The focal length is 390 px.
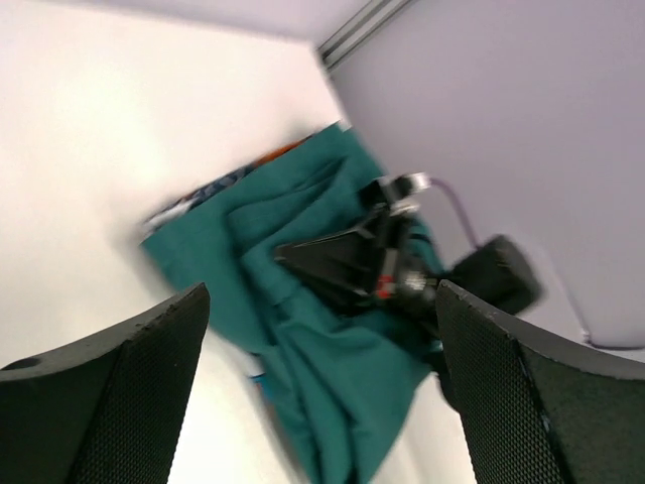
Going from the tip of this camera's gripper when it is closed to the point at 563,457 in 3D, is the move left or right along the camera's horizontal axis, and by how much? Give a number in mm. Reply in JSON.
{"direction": "right", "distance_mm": 46}

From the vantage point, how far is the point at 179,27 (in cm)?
39.4

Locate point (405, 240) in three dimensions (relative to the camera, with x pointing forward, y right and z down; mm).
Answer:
(357, 72, -4)

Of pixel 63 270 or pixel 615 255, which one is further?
pixel 615 255

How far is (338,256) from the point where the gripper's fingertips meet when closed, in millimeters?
191

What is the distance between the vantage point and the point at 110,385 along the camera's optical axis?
82 millimetres

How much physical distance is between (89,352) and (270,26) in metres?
0.507

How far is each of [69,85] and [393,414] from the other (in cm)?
38.1

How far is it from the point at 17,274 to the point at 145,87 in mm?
192

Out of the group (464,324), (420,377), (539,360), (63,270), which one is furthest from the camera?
(420,377)

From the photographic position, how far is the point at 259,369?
329mm

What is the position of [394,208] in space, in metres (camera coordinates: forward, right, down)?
(0.400, 0.070, -0.038)

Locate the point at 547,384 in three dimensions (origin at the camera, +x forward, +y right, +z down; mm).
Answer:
(76, 43, 27)

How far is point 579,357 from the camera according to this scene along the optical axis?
0.258 feet

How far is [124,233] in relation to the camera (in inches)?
11.49

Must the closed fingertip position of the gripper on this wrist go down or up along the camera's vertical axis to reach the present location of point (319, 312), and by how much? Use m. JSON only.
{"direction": "down", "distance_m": 0.038}

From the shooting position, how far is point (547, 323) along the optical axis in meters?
0.537

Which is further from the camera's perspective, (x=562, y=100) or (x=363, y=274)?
(x=562, y=100)

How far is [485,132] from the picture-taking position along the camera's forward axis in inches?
20.58

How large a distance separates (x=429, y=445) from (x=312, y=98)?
46.1 cm

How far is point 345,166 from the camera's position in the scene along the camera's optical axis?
0.422 meters

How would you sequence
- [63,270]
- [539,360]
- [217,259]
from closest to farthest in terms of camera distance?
[539,360], [63,270], [217,259]

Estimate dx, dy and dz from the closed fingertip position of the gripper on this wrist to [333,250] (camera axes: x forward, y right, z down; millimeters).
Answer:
(192, 8, -13)

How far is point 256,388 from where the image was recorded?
329 millimetres

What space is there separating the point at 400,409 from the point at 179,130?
0.329m

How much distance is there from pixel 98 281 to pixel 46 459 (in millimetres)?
230

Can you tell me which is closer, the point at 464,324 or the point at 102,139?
the point at 464,324
